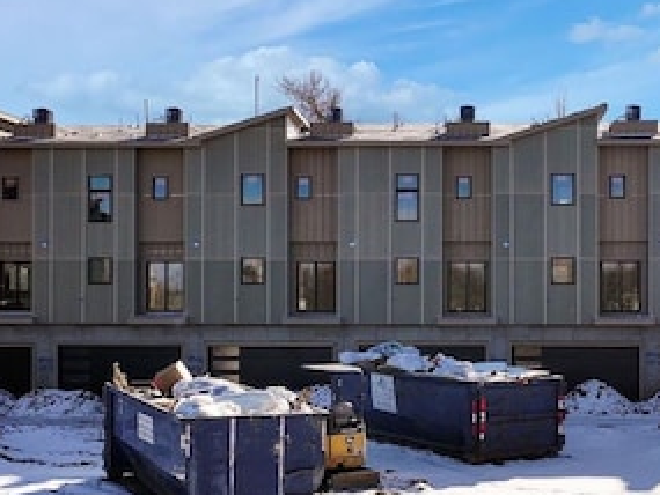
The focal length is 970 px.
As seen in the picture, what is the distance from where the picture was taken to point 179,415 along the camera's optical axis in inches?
502

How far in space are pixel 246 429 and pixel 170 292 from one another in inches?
778

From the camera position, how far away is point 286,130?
31134 millimetres

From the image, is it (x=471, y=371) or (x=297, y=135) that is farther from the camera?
(x=297, y=135)

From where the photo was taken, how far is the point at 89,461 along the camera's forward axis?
19632 millimetres

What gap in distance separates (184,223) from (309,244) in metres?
4.02

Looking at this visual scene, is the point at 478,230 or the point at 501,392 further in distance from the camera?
the point at 478,230

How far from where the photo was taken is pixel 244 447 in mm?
12620

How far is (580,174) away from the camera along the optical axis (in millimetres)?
29836

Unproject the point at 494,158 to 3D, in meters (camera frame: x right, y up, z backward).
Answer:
(5.20, 2.81, -30.37)

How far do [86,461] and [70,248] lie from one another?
522 inches

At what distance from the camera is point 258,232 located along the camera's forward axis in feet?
102

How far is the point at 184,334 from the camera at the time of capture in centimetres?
3094

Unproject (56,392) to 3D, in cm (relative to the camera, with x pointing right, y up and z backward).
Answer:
(-835, -449, -3075)

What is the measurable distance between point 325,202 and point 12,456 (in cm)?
1375

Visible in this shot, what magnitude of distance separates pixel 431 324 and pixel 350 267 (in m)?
3.14

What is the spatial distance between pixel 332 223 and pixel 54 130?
9.90 meters

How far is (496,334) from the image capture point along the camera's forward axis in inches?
1170

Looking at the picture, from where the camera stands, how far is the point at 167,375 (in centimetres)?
1678

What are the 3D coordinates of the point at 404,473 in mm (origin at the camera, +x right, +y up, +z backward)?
(1375, -4186, -17737)

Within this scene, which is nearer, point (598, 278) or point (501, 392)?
point (501, 392)
